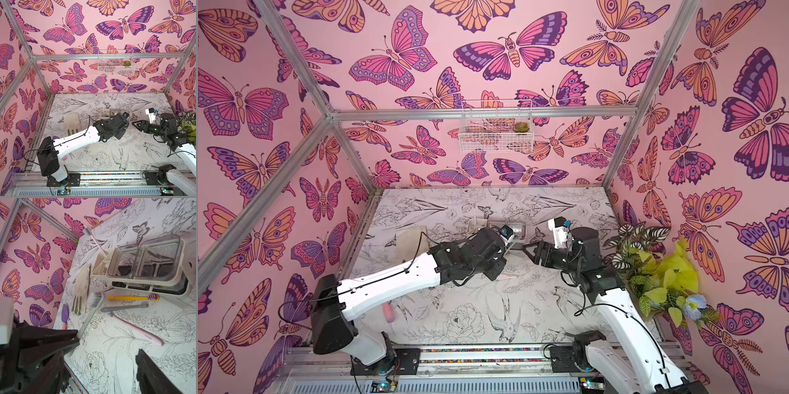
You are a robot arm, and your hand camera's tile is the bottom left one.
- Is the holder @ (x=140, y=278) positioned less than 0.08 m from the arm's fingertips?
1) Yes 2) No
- 2
